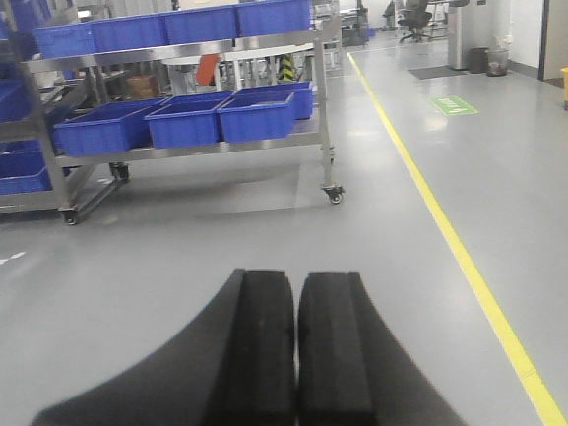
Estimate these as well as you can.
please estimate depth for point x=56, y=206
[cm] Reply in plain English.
Along the camera's viewing axis, point x=56, y=206 is 266.8 centimetres out.
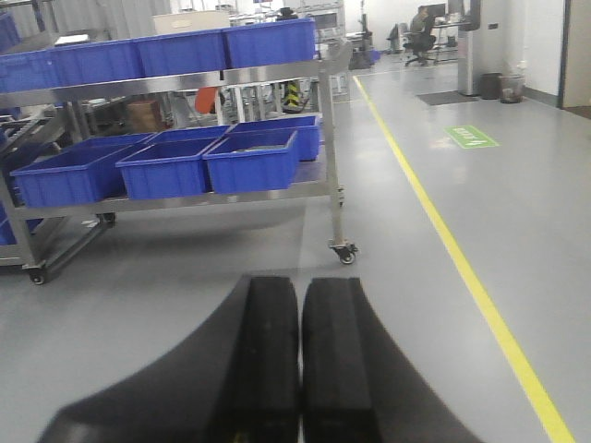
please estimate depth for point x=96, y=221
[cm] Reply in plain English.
Along the camera's viewing axis, point x=96, y=221 is 280.9 centimetres out.
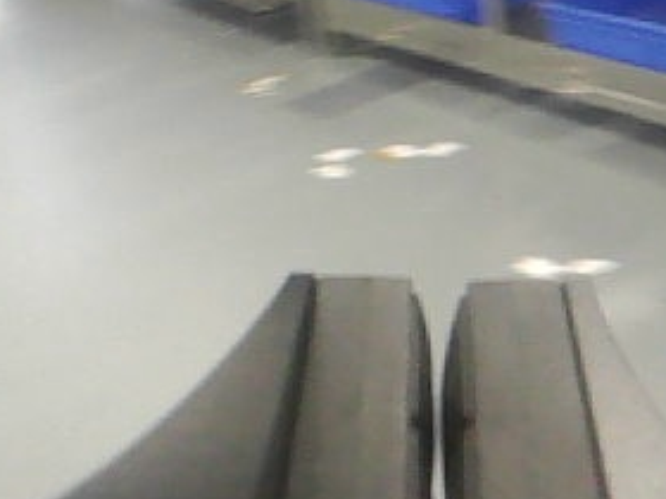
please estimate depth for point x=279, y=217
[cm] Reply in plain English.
Along the camera's viewing axis, point x=279, y=217 is 232.6 centimetres out.
